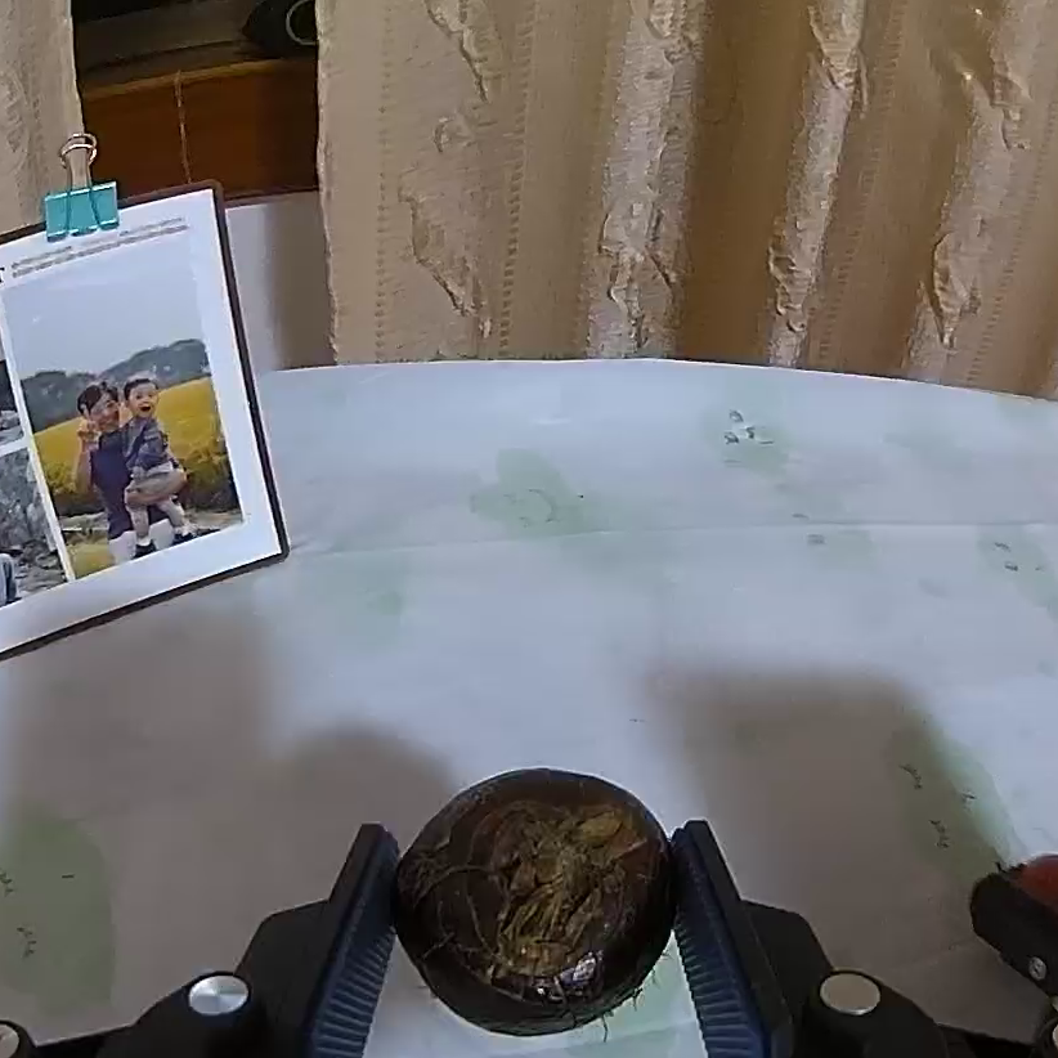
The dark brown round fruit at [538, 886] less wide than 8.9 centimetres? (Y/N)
Y
